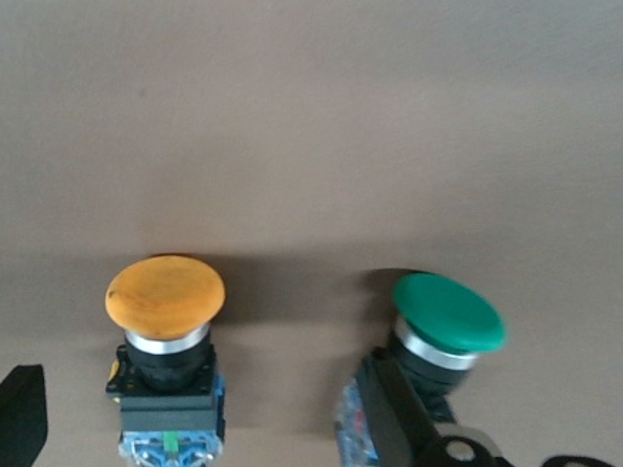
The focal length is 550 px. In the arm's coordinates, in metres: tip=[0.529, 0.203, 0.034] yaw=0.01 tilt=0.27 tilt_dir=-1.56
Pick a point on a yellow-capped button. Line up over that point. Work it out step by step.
Yellow-capped button: at (160, 296)
Spot straight below the gripper: (215, 322)
Error right in the picture ≈ -0.017 m
Error up in the picture ≈ 0.012 m
Picture right, in the arm's axes = (cos(yaw), sin(yaw)) = (cos(0.01), sin(0.01)) = (1.000, 0.010)
Picture up, in the arm's axes = (-sin(yaw), cos(yaw)) = (-0.010, 1.000)
Move = error right * picture right + error up * picture up = -0.017 * (1.000, 0.010) + 0.012 * (-0.010, 1.000) = (-0.017, 0.012) m
Target = tip + move = (0.529, 0.203) + (-0.017, 0.012) = (0.512, 0.215) m
Distance to move = sqrt((-0.017)^2 + 0.012^2) = 0.021 m
Lined up before the move (within 0.02 m)? 0.021 >= 0.02, so no
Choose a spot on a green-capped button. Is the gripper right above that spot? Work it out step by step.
Green-capped button: at (442, 309)
Spot straight below the gripper: (215, 322)
Error right in the picture ≈ 0.077 m
Error up in the picture ≈ 0.003 m
Picture right, in the arm's axes = (cos(yaw), sin(yaw)) = (cos(0.01), sin(0.01)) = (1.000, 0.010)
Picture up, in the arm's axes = (-sin(yaw), cos(yaw)) = (-0.010, 1.000)
Move = error right * picture right + error up * picture up = 0.077 * (1.000, 0.010) + 0.003 * (-0.010, 1.000) = (0.077, 0.004) m
Target = tip + move = (0.529, 0.203) + (0.077, 0.004) = (0.606, 0.207) m
Distance to move = sqrt(0.077^2 + 0.004^2) = 0.077 m
Lined up (within 0.02 m)? 0.077 >= 0.02, so no
